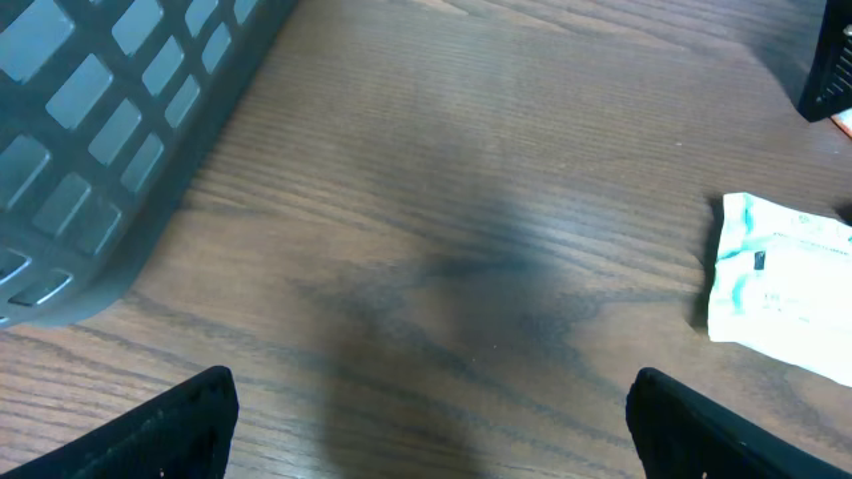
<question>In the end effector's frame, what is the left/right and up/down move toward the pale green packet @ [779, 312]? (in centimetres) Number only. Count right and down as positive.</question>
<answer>(17.0, 5.0)</answer>
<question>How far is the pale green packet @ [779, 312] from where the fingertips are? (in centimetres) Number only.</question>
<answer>20.4</answer>
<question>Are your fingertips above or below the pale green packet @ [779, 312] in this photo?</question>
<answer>below</answer>
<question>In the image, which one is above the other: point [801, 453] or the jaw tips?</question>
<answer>the jaw tips</answer>
